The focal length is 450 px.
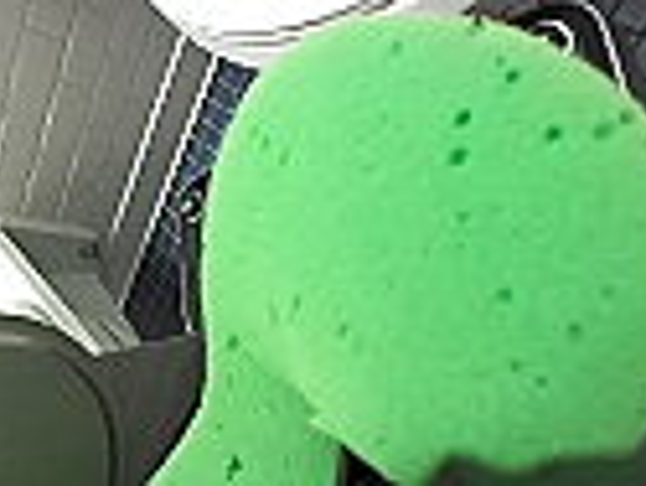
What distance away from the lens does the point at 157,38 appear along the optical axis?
1.131m

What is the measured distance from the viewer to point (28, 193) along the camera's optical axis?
43.64 inches

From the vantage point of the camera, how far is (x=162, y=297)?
125.3 cm

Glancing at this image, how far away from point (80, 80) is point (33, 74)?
0.323 ft

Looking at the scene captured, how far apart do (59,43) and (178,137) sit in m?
0.328

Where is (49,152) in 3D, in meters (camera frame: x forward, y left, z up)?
(1.099, 0.678, 0.224)

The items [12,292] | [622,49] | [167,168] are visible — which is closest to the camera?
[622,49]

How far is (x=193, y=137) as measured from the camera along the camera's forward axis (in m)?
1.156

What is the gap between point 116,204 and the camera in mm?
1282

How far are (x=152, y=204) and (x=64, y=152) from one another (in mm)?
250

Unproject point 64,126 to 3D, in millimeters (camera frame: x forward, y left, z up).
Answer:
(1094, 635, 286)

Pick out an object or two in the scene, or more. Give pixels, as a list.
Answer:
- bright green sponge [447, 245]

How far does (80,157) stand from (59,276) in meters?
0.310

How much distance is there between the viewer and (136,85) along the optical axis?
3.803ft

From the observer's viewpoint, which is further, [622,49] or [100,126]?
[100,126]

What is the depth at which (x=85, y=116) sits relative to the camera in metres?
1.116

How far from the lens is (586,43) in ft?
1.436

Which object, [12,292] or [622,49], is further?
[12,292]
